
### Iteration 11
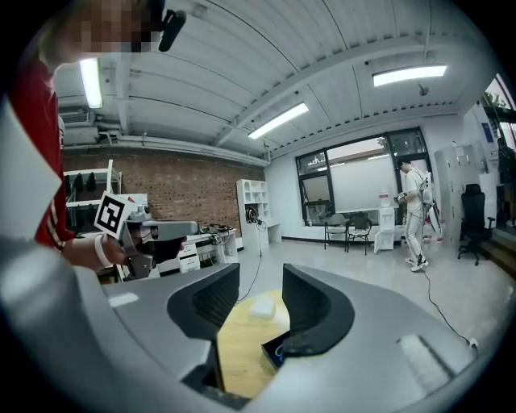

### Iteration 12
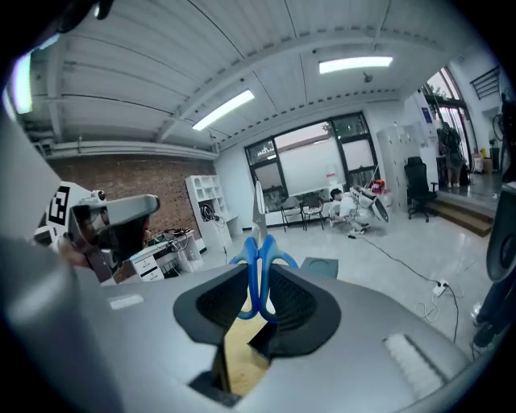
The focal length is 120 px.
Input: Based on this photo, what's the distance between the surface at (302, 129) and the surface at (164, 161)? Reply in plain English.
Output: Straight-line distance, the surface at (302, 129) to the surface at (164, 161): 11.5 feet.
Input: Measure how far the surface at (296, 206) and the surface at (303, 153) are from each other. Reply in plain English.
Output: Straight-line distance, the surface at (296, 206) to the surface at (303, 153): 4.7 feet.
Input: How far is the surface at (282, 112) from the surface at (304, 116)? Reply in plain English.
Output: Straight-line distance, the surface at (282, 112) to the surface at (304, 116): 2.0 feet.
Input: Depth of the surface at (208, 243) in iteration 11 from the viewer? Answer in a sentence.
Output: The surface at (208, 243) in iteration 11 is at a depth of 7.9 feet.
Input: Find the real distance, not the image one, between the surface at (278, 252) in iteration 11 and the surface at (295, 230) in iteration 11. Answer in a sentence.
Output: The Euclidean distance from the surface at (278, 252) in iteration 11 to the surface at (295, 230) in iteration 11 measures 3.5 feet.
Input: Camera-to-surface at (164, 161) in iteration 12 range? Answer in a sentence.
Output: The estimated depth of the surface at (164, 161) in iteration 12 from the camera is 7.3 feet.
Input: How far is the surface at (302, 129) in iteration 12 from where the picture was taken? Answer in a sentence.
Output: The distance from the camera to the surface at (302, 129) in iteration 12 is 9.3 feet.
